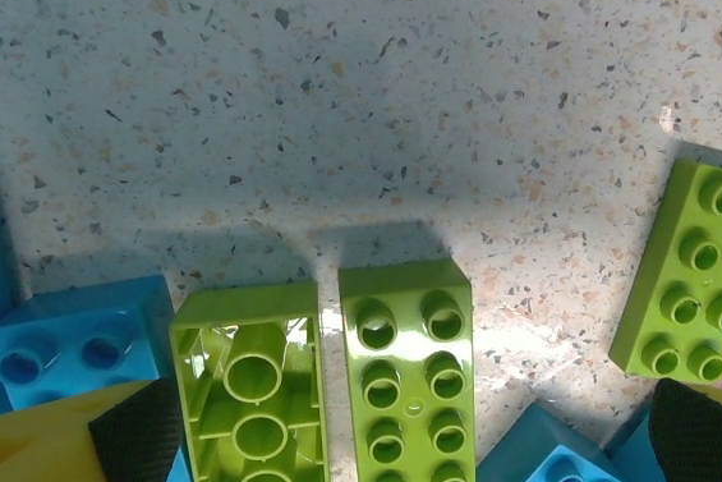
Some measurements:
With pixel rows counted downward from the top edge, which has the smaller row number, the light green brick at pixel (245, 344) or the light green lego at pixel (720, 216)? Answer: the light green lego
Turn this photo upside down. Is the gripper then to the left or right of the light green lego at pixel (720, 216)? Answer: right
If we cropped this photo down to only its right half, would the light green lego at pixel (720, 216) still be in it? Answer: yes
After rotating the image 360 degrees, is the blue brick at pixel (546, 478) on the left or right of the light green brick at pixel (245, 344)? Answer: right
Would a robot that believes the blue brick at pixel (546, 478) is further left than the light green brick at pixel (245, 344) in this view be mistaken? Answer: yes
